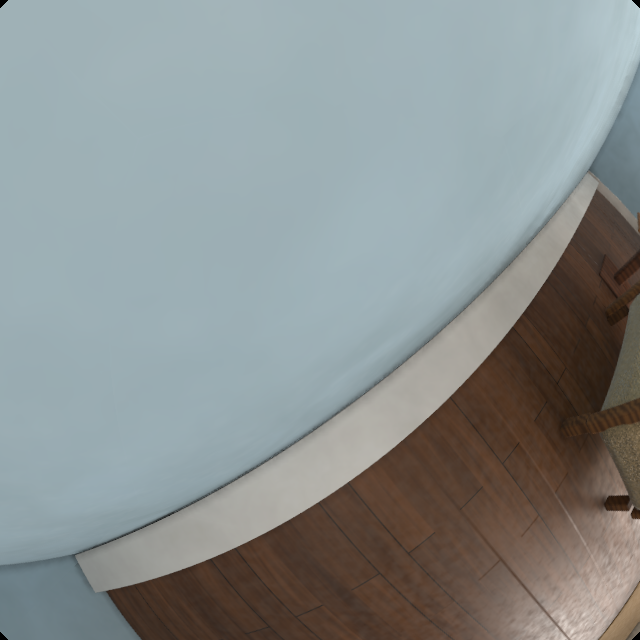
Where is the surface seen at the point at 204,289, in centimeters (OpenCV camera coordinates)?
(-5.0, -1.3, 10.8)

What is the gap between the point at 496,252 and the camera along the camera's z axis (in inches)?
22.16

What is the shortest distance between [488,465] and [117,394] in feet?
3.917

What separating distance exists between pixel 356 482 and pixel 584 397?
4.188 ft

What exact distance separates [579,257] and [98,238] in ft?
7.860

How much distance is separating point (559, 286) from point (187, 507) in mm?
2193

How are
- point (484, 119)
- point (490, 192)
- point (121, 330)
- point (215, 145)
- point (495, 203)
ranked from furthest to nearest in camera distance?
1. point (495, 203)
2. point (490, 192)
3. point (484, 119)
4. point (121, 330)
5. point (215, 145)

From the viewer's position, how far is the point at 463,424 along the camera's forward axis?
0.914m

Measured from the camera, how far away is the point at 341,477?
2.537ft

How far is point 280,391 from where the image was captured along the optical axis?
29.0 cm

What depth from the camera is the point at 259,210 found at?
0.095 metres

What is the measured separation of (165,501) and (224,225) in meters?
0.677

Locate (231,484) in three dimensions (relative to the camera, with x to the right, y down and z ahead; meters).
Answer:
(-0.301, 0.560, 0.765)

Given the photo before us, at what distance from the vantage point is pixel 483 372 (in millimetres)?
1003

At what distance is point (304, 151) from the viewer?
84mm

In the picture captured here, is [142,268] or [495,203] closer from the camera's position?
[142,268]

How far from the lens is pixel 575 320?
1.083 meters

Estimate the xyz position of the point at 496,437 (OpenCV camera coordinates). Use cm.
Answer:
(73.0, 48.6, 87.3)

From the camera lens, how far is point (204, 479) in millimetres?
481

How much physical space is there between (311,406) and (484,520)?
95.4 centimetres

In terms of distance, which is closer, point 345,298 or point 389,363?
point 345,298

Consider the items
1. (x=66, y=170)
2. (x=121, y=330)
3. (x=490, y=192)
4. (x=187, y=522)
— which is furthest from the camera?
(x=187, y=522)

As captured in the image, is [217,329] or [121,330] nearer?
[121,330]
